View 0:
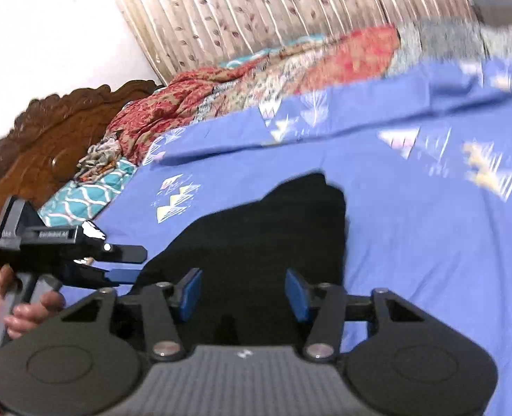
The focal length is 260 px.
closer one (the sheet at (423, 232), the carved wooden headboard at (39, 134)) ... the sheet
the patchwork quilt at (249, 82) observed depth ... 31.9 inches
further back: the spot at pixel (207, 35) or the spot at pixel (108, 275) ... the spot at pixel (207, 35)
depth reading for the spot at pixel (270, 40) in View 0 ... 47.0 inches
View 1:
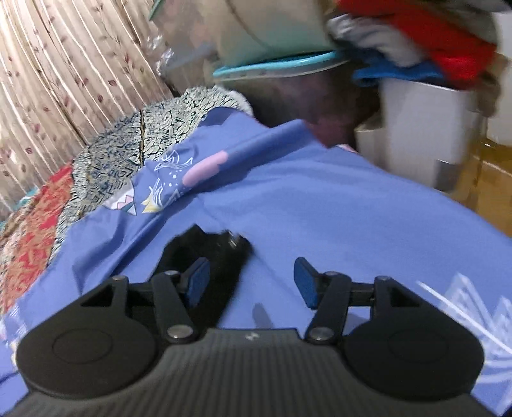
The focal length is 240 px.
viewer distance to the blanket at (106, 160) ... 22.7 inches
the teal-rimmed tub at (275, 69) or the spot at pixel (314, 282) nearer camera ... the spot at pixel (314, 282)
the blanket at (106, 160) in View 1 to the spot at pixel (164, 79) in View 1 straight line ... 20.7 inches
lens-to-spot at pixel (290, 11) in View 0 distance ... 41.2 inches
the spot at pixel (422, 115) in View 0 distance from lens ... 15.9 inches
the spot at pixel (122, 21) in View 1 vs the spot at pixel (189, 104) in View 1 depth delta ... 8.6 inches
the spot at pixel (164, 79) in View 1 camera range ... 35.1 inches
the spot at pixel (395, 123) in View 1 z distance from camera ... 11.0 inches
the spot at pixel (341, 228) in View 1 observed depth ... 9.6 inches
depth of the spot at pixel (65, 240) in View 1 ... 15.0 inches
